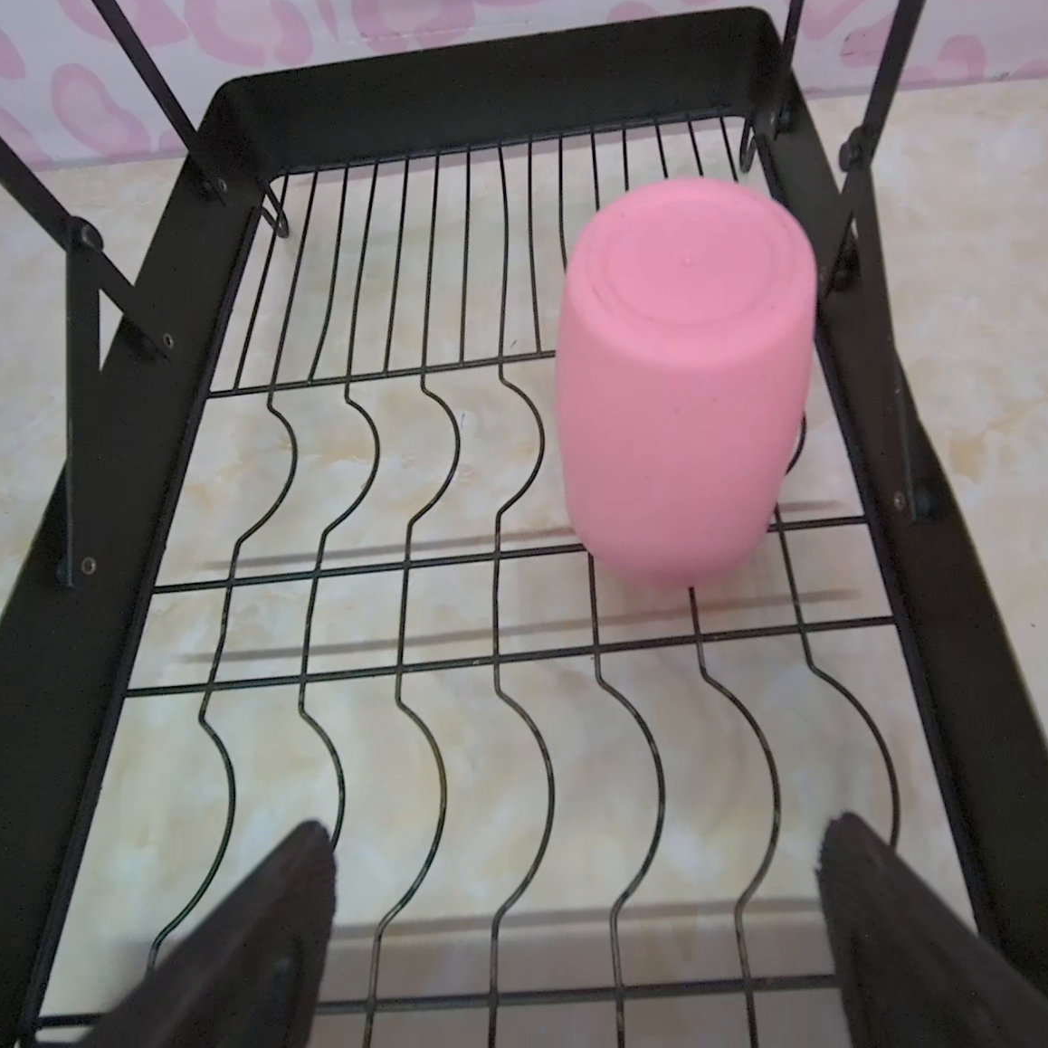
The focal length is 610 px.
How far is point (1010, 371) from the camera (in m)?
0.273
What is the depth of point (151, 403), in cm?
24.5
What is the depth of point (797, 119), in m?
0.270
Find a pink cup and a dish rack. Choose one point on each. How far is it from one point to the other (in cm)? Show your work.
Pink cup: at (687, 326), depth ≈ 13.6 cm
Dish rack: at (548, 801), depth ≈ 20.2 cm
Difference in the image plane ≈ 13.4 cm
Depth difference = 20.2 − 13.6 = 6.6 cm
Straight-line distance = √(difference in the image plane² + depth difference²) = √(13.4² + 6.6²) = 14.9 cm
